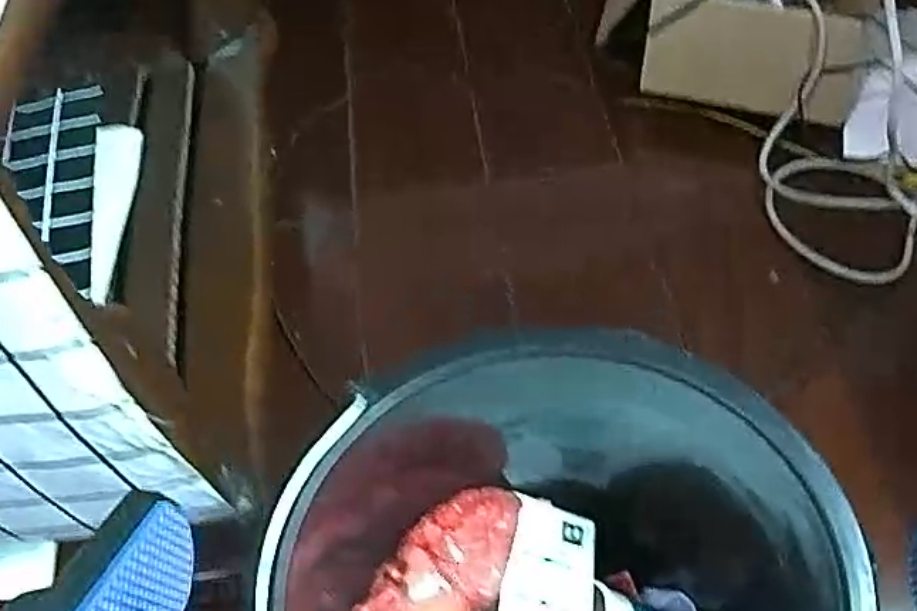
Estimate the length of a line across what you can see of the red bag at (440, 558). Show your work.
Real span ≈ 5.4 cm
Opposite edges: (395, 547), (504, 575)
Span in the image = √((504 - 395)² + (575 - 547)²) = 113 px
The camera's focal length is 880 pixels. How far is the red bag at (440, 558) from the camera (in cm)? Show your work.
Distance = focal length · real span / span in the image = 880 · 5.4 / 113 = 42.1 cm
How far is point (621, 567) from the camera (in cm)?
51.4
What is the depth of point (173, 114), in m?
0.677
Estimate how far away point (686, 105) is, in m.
0.810
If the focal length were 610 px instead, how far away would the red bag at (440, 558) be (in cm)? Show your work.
Distance = focal length · real span / span in the image = 610 · 5.4 / 113 = 29.2 cm
